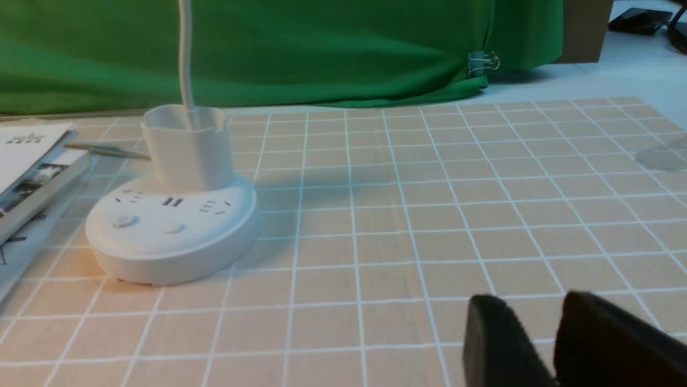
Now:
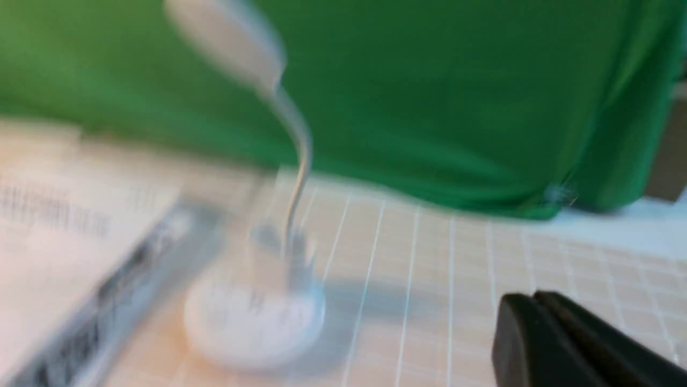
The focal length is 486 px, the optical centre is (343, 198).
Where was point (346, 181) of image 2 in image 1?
[263, 104]
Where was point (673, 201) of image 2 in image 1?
[595, 61]
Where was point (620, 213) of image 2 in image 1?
[548, 77]
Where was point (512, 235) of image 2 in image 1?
[447, 110]
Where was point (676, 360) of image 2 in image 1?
[644, 169]
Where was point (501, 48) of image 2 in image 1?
out of view
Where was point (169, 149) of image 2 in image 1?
[59, 116]
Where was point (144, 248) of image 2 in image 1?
[29, 177]
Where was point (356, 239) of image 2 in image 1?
[283, 144]
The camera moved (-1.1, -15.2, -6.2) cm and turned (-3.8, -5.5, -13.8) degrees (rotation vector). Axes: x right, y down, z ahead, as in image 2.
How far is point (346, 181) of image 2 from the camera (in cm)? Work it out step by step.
Same point in image 1: (263, 104)
Lens distortion: small
Without the rotation = (263, 104) rotated by (3.8, 5.5, 13.8) degrees = (338, 60)
Parallax in y = 60 − 181 = -121 px
Pixels from centre = 60 − 198 = -138 px
Depth = (focal length × move down − pixels from centre × move ahead) / parallax = (486 × (-15.2) − (-138) × (-6.2)) / (-121) = (-7387.2 − 855.6) / (-121) = -8242.8 / (-121) = 68.1 cm
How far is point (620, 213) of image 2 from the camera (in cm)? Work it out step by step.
Same point in image 1: (548, 77)
Lens distortion: small
Without the rotation = (548, 77) rotated by (3.8, 5.5, 13.8) degrees = (638, 98)
Parallax in y = 98 − 213 = -115 px
Pixels from centre = 98 − 198 = -100 px
Depth = (focal length × move down − pixels from centre × move ahead) / parallax = (486 × (-15.2) − (-100) × (-6.2)) / (-115) = (-7387.2 − 620) / (-115) = -8007.2 / (-115) = 69.6 cm
